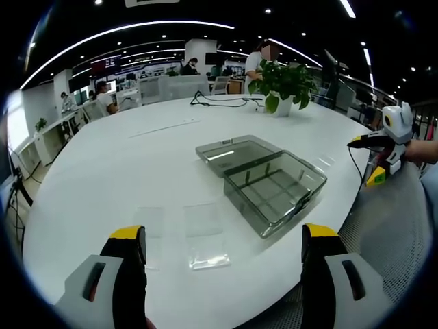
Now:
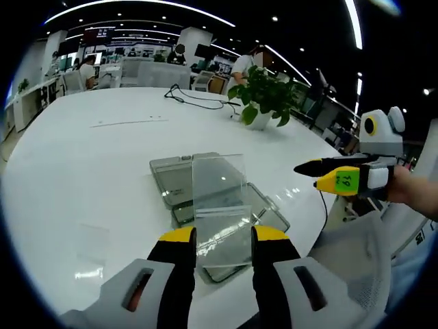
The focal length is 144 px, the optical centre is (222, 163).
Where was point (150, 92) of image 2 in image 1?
[175, 103]
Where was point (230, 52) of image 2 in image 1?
[238, 54]
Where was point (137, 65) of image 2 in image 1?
[154, 83]
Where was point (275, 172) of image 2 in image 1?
[306, 146]
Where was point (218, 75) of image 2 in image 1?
[234, 78]
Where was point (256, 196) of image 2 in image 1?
[294, 160]
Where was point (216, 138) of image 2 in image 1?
[248, 128]
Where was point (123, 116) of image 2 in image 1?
[158, 125]
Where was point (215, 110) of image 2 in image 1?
[240, 106]
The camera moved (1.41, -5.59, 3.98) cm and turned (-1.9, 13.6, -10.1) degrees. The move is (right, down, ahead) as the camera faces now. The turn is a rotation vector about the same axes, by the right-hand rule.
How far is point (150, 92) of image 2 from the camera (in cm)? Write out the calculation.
Match in image 1: (175, 103)
Lens distortion: too large to triangulate
Estimated depth ~ 72.7 cm
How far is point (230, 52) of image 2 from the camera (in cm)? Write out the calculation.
Match in image 1: (238, 54)
Lens distortion: too large to triangulate
Estimated depth ~ 426.4 cm
